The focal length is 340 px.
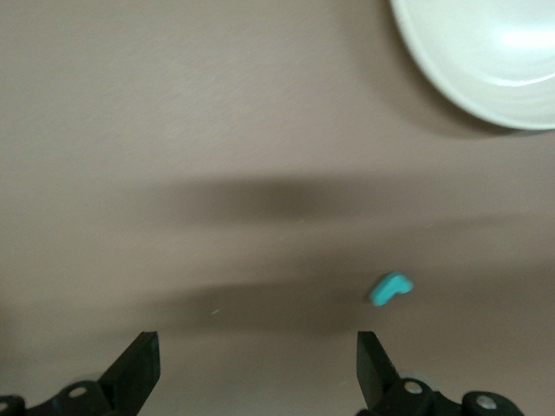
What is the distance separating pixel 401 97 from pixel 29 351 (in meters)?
0.299

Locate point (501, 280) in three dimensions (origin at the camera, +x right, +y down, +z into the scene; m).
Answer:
(0.164, 0.051, 0.247)

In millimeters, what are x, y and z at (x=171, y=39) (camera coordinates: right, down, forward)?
(-64, -101, 196)

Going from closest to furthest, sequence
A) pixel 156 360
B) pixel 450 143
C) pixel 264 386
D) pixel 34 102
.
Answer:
1. pixel 156 360
2. pixel 34 102
3. pixel 450 143
4. pixel 264 386

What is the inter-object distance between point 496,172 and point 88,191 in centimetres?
27.0

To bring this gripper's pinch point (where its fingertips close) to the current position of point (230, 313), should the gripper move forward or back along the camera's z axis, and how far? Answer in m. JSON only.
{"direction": "forward", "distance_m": 0.068}

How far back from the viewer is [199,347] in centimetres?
23.6

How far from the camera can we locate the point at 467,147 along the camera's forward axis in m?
0.225

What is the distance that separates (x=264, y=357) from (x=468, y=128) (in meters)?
0.212

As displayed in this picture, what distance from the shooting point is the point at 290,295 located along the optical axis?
234 mm

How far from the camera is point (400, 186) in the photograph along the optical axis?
0.742ft

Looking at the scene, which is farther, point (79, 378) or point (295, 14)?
point (79, 378)

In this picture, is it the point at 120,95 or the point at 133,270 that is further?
the point at 133,270

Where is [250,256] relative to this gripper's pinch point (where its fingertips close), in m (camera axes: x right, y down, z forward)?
(-0.010, -0.032, 0.062)

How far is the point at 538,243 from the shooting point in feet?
0.801

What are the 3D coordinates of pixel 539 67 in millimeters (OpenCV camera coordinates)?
(167, -93, 214)

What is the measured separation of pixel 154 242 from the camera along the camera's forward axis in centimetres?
21.9

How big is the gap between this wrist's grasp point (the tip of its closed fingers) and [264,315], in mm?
72

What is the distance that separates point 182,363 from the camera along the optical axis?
0.777ft

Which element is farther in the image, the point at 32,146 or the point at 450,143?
the point at 450,143

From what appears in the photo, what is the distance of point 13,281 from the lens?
0.216 meters

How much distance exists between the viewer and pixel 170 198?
0.702 feet

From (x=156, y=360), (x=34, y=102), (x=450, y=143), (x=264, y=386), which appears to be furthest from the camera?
(x=264, y=386)

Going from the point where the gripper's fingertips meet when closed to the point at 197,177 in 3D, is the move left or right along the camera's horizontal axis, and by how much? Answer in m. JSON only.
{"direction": "left", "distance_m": 0.042}

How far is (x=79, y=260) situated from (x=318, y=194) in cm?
16.2

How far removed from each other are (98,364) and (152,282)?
0.236 feet

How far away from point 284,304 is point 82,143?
0.545 feet
